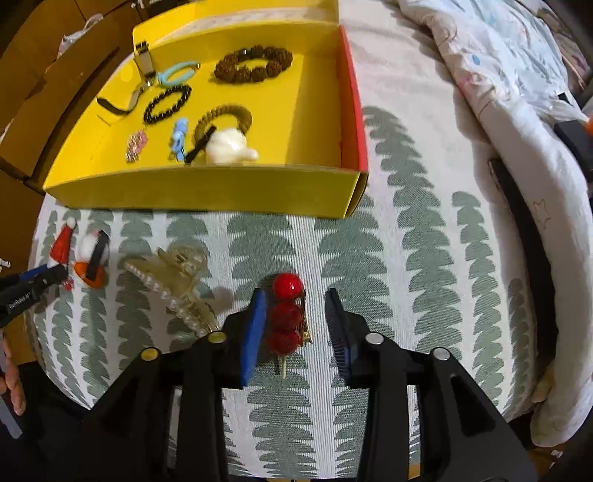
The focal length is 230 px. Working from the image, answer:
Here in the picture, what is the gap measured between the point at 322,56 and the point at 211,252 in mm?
286

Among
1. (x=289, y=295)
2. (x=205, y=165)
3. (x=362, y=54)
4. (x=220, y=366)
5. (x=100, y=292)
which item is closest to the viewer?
(x=220, y=366)

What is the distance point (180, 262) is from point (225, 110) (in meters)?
0.150

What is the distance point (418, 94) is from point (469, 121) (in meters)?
0.081

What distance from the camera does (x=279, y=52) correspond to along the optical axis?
218mm

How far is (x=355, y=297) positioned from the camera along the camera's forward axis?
15.2 cm

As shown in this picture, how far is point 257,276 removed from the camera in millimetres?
159

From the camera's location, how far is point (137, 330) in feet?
0.515

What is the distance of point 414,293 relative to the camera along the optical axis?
150mm

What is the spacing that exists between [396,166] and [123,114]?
1.124 feet

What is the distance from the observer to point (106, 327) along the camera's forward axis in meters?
0.157

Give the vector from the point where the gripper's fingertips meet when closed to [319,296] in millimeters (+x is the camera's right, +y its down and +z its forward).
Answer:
(17, 4, 24)

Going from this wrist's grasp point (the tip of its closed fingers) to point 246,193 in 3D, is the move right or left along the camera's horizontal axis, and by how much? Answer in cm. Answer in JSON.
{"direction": "left", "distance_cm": 3.0}

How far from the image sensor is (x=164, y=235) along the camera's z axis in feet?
0.584

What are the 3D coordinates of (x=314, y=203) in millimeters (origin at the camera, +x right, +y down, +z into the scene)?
(14, -22, 143)

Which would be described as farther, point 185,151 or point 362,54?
point 362,54

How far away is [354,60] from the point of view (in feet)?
0.768

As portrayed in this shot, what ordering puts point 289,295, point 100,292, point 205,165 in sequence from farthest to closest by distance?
point 100,292 → point 289,295 → point 205,165

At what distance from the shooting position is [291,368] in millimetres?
144

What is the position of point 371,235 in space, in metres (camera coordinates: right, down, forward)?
(0.057, -0.002, 0.160)

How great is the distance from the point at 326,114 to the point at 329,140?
0.035 m

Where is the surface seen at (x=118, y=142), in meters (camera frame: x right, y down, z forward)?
(-0.217, -0.119, 0.206)

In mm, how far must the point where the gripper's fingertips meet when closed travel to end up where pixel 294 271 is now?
30

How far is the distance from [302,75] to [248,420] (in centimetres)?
34.2

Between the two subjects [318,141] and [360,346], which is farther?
[318,141]

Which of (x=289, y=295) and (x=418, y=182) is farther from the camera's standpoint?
(x=418, y=182)

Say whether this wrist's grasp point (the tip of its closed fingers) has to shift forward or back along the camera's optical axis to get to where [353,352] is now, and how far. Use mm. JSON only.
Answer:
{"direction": "back", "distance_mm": 57}
